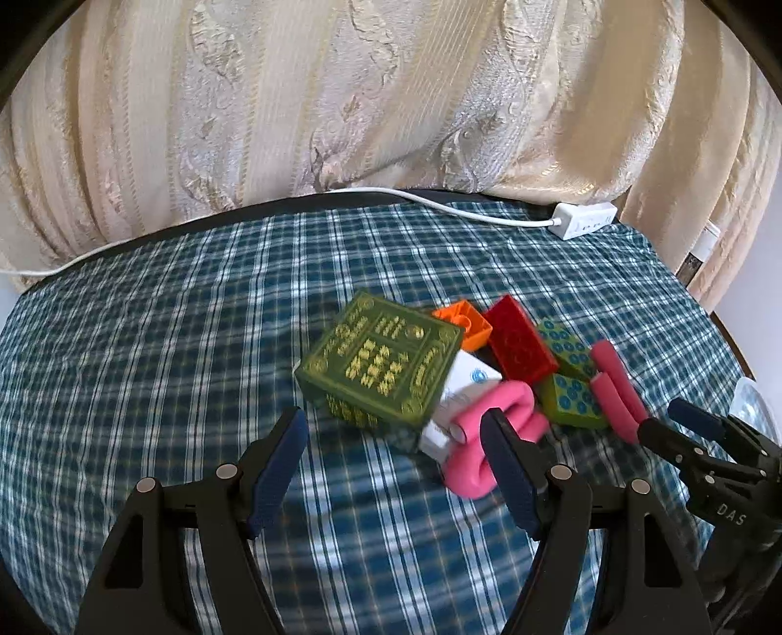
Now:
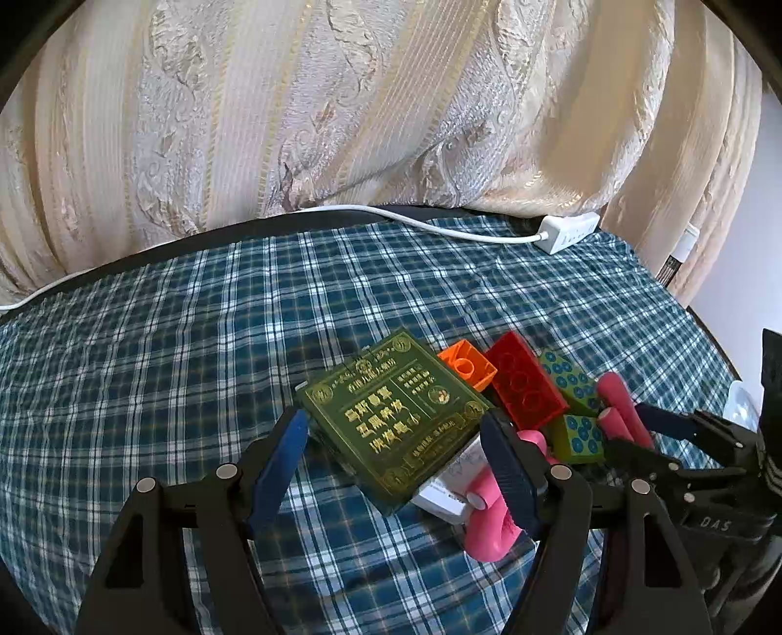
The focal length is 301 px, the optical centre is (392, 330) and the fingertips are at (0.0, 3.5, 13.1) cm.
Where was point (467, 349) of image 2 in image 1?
[466, 309]
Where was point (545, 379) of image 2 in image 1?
[536, 337]
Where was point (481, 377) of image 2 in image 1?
[476, 332]
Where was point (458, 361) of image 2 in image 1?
[457, 317]
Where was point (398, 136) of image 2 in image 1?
[418, 125]
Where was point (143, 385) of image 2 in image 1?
[178, 330]
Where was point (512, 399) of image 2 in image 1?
[505, 353]
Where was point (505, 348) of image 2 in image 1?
[502, 309]
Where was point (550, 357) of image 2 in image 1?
[548, 325]
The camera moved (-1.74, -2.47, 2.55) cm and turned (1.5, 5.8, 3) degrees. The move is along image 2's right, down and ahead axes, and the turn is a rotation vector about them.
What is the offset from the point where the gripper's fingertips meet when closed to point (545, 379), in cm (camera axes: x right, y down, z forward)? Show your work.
Same point in image 1: (536, 337)
Lens distortion: too large to triangulate
Depth: about 16.3 cm
Right of the camera: about 9.2 cm
Down from the camera: about 2.9 cm
Offset = (right, down, depth) - fingertips = (9.2, 2.9, 16.3) - (0.0, 3.5, 13.1) = (9.2, -0.6, 3.2) cm
If I closed now, would that point be between the fingertips? no
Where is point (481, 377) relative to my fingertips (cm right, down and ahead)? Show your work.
Same point in image 1: (476, 332)
Lens distortion: small
With the camera's turn undone = (476, 332) rotated by (-1.5, -5.8, -3) degrees = (444, 336)
Disparity in y = 336 - 377 = -41 px
Pixels from centre = 336 - 330 = 6 px
Depth = (focal length * move down - pixels from centre * move ahead) / disparity = (301 * (-2.47) - 6 * 2.55) / (-41) = (-743.47 - 15.3) / (-41) = -758.77 / (-41) = 18.5 cm
Right of the camera: about 5.7 cm
Down from the camera: about 3.0 cm
Offset = (right, down, depth) - fingertips = (5.7, 3.0, 18.5) - (0.0, 3.5, 13.1) = (5.7, -0.5, 5.4) cm
If I closed now, would that point be between the fingertips? no
